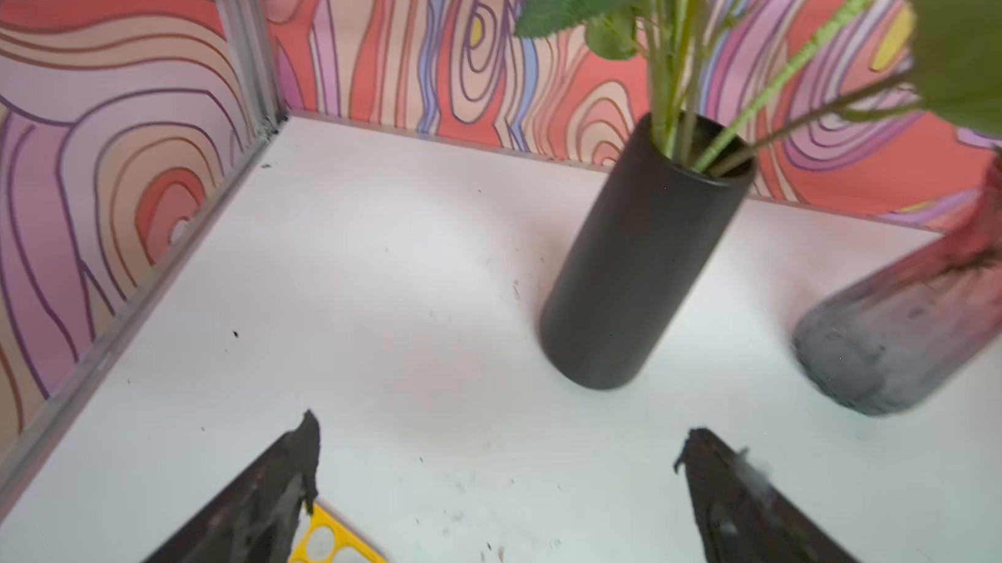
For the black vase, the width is 79 millimetres.
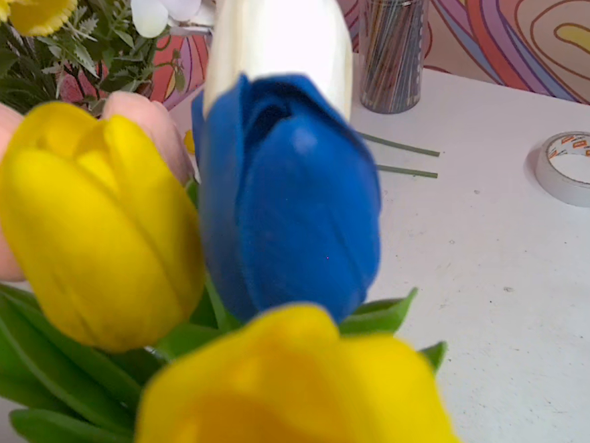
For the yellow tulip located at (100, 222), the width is 30 millimetres.
